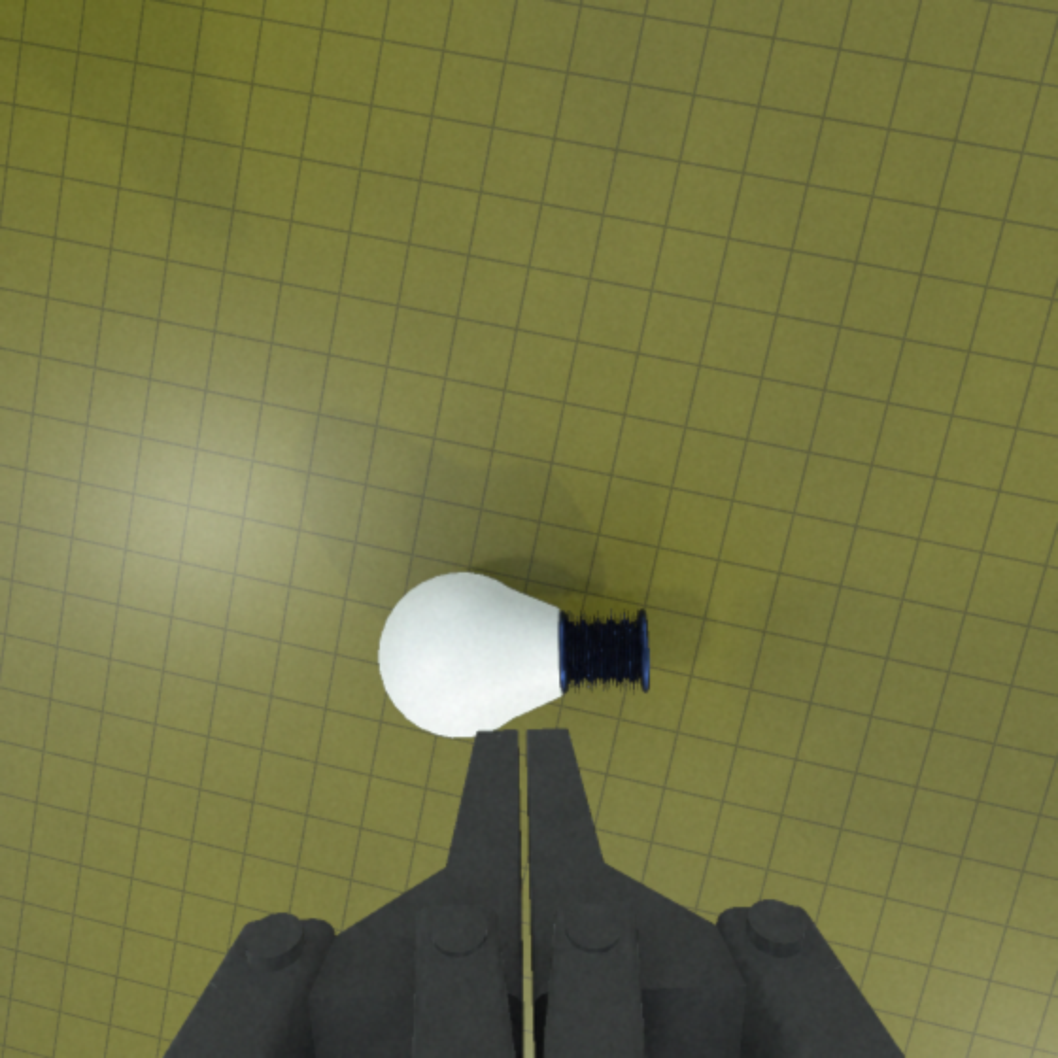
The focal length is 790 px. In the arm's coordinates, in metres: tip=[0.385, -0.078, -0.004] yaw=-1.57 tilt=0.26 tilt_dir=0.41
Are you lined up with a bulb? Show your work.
Bulb: at (497, 654)
Going straight down, the gripper lands at: (547, 684)
Offset right in the picture ≈ -0.008 m
Offset up in the picture ≈ 0.007 m
Picture right, in the arm's axes = (cos(yaw), sin(yaw)) = (cos(-1.57), sin(-1.57)) = (0.001, -1.000)
Picture up, in the arm's axes = (-sin(yaw), cos(yaw)) = (1.000, 0.001)
Move = offset right × picture right + offset up × picture up = -0.008 × (0.001, -1.000) + 0.007 × (1.000, 0.001) = (0.007, 0.008) m
Goal = tip + move = (0.385, -0.078) + (0.007, 0.008) = (0.392, -0.070) m
Length of the move = √(0.007² + 0.008²) = 0.011 m
Lined up (within 0.02 m)? 0.011 < 0.02, so yes
